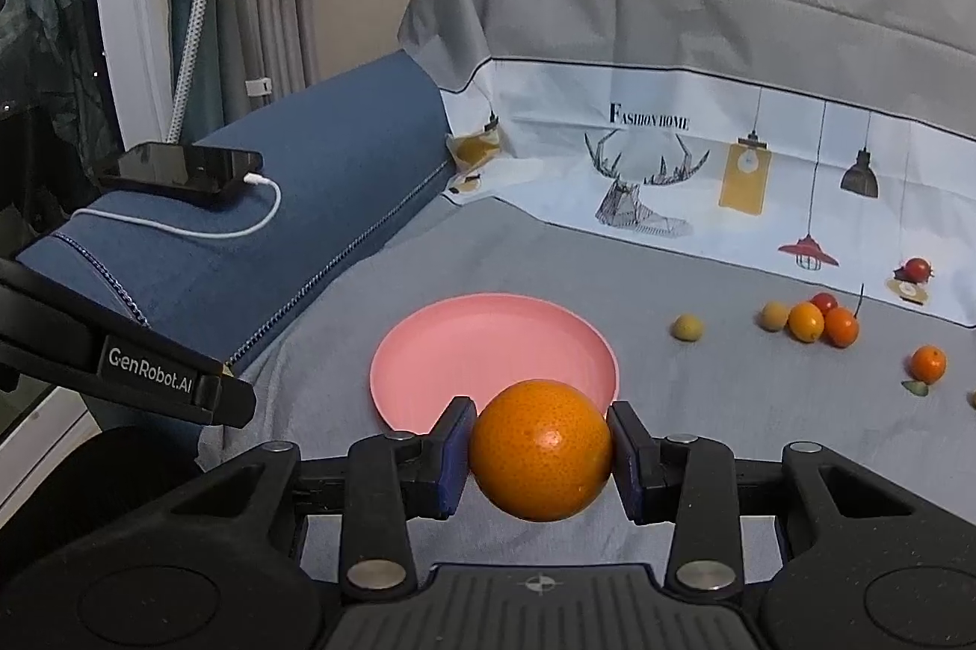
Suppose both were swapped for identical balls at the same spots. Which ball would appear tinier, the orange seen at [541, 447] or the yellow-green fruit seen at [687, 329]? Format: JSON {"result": "the yellow-green fruit"}
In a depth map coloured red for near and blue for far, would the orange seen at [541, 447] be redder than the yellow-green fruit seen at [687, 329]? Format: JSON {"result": "yes"}
